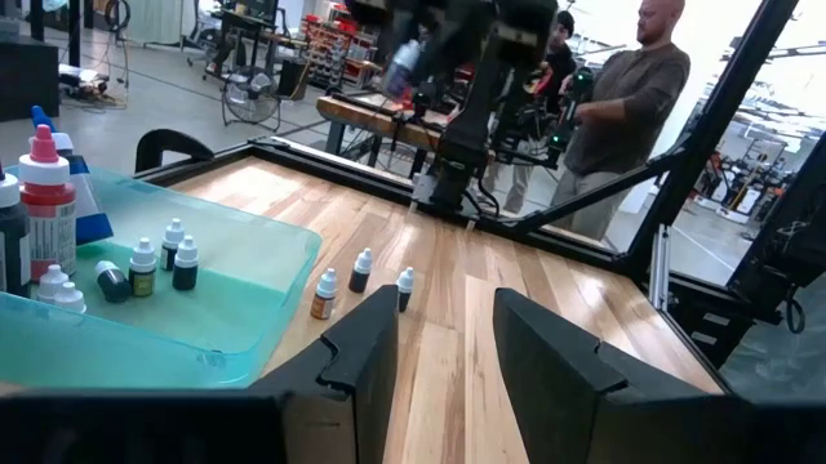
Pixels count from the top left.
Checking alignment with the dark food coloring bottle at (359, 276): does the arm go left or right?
left
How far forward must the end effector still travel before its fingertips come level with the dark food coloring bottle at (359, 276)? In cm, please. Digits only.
29.7
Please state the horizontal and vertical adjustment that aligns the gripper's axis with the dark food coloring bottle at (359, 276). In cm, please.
7.0 left, 13.2 down
